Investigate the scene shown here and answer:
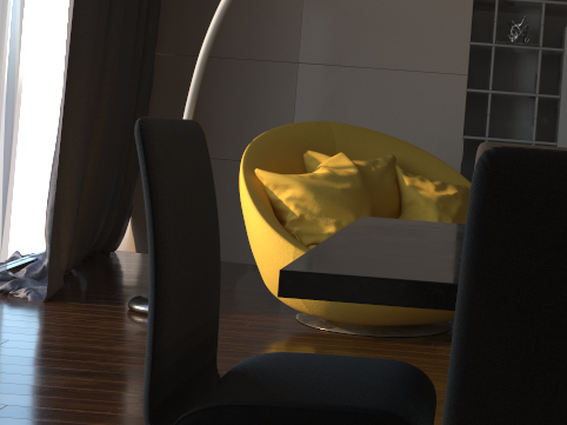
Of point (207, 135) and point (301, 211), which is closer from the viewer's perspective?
point (301, 211)

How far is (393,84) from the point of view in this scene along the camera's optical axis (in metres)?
6.97

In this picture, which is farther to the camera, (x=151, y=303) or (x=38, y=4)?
(x=38, y=4)

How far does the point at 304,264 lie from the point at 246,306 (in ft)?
13.3

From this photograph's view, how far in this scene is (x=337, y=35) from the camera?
7015 mm

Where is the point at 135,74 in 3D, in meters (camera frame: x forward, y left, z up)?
(6.90, 0.94, 0.90)

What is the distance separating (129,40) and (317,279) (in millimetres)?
5312

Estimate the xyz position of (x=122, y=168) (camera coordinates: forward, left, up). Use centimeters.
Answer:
(701, 102, 29)

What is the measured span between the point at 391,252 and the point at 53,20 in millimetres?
5203

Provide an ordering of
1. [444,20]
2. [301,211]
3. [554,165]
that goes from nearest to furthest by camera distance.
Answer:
[554,165] < [301,211] < [444,20]

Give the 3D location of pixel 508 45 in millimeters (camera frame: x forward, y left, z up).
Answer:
(6801, -1505, 1121)

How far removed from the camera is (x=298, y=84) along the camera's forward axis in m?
7.09

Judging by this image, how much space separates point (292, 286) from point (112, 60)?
4.97 m

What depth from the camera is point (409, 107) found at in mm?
6956

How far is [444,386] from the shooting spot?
13.3ft

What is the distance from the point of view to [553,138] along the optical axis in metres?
7.14

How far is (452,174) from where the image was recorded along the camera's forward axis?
583cm

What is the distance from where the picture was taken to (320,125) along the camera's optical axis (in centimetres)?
573

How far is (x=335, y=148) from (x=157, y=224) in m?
3.87

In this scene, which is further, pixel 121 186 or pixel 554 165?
pixel 121 186

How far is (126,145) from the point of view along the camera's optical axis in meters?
6.98

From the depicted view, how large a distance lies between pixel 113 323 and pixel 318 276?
3.63 m

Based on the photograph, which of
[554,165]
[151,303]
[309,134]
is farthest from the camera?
[309,134]
